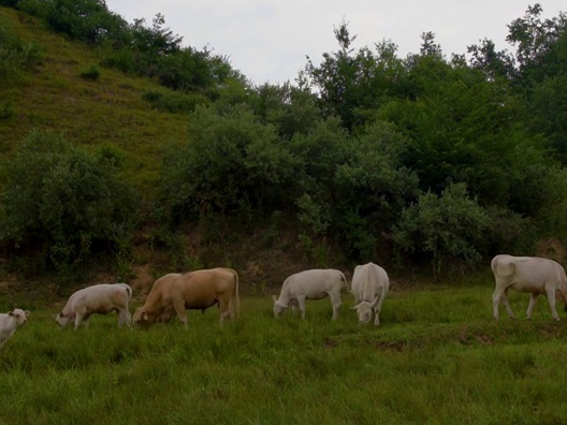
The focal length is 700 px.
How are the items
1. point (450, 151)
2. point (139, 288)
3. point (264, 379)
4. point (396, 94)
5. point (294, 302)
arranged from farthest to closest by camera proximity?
point (396, 94) → point (450, 151) → point (139, 288) → point (294, 302) → point (264, 379)

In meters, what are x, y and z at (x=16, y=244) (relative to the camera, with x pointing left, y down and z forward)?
(8.21, 0.97, 22.59)

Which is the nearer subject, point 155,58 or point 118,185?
point 118,185

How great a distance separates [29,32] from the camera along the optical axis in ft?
173

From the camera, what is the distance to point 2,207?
76.5 ft

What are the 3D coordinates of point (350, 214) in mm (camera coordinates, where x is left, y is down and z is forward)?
(-2458, 48, 24741)

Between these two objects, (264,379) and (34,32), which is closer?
(264,379)

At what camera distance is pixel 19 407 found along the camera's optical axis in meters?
8.39

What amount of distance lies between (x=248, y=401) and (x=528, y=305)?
1068 cm

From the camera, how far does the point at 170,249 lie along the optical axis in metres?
24.0

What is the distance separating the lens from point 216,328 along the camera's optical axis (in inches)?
523

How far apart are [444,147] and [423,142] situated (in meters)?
0.87

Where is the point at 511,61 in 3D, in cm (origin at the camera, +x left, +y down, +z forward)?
(-2523, -1664, 7437)

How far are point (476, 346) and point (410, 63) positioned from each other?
118 feet

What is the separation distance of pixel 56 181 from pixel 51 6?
39.3 metres

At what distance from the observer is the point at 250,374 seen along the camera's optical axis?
9.50 meters

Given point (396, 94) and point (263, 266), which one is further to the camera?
point (396, 94)

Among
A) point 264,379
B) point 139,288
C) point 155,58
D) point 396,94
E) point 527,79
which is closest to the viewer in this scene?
point 264,379

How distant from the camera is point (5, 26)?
44.8m

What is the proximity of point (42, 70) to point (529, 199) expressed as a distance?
102 feet

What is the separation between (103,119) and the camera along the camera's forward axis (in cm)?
3638

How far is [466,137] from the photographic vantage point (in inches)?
1044

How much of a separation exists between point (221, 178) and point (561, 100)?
40.0m
